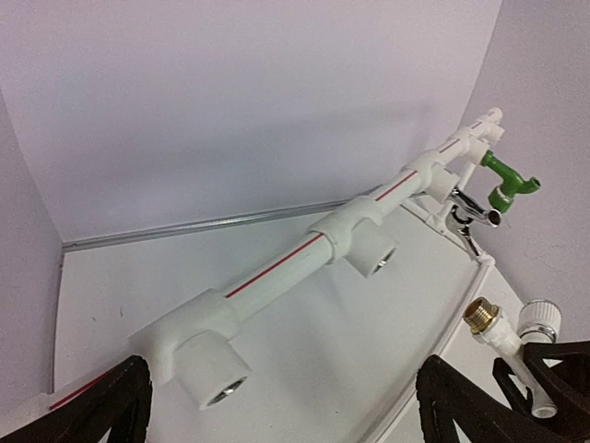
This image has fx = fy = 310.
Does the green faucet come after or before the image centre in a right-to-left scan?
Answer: Before
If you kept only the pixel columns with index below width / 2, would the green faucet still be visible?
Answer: No
